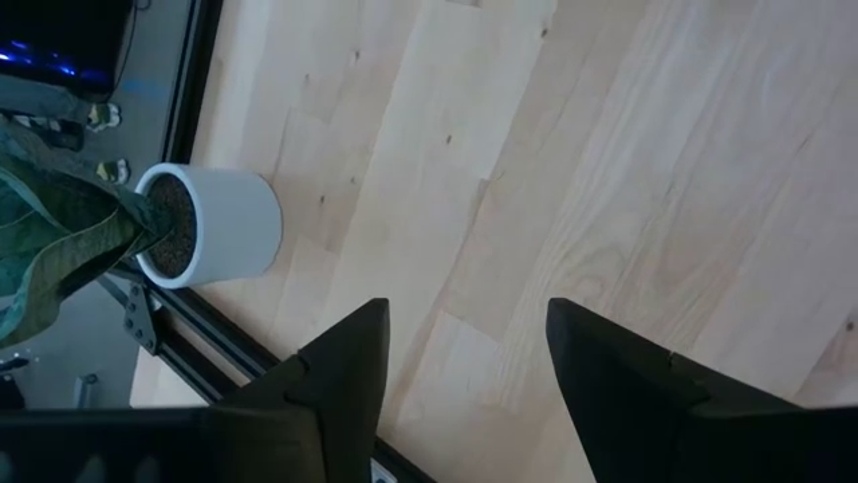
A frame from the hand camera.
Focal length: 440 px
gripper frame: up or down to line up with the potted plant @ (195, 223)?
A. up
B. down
B.
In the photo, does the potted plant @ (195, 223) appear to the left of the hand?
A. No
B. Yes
B.
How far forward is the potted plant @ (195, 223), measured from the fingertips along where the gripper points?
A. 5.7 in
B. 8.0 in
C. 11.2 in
B.
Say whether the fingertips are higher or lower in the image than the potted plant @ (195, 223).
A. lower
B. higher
A.
